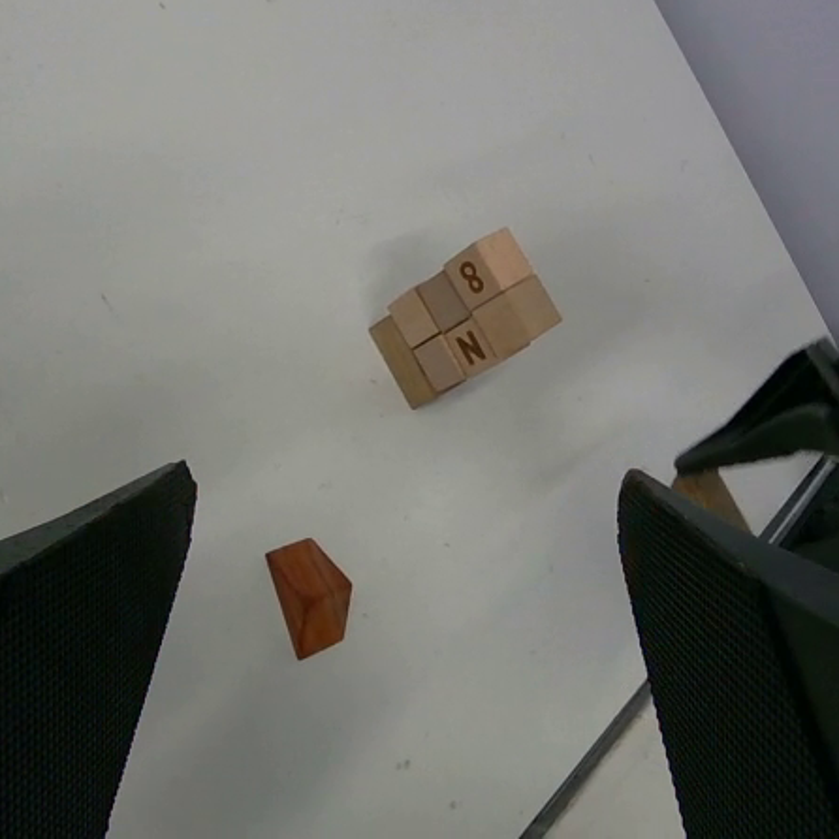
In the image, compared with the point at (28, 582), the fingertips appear higher.
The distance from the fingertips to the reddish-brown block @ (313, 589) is 25.0cm.
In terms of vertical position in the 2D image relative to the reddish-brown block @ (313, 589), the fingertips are further up.
